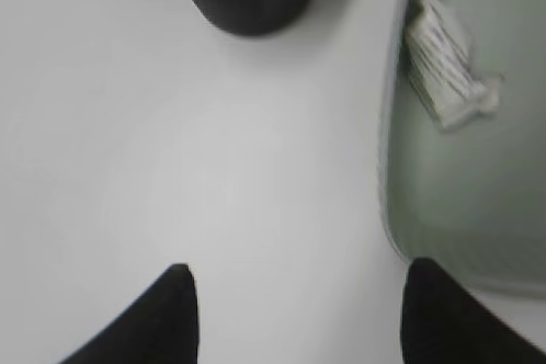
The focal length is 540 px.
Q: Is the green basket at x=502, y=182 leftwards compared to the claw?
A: No.
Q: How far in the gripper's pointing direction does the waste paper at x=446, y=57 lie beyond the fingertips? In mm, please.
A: 181mm.
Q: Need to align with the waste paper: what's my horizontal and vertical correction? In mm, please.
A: Right by 78mm and up by 20mm.
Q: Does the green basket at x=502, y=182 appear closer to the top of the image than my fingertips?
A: Yes.
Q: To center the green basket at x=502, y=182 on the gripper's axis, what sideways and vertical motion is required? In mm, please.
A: Right by 121mm and down by 53mm.
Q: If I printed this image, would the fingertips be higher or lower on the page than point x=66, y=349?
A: Higher.
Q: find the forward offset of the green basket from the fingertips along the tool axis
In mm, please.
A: 187mm.
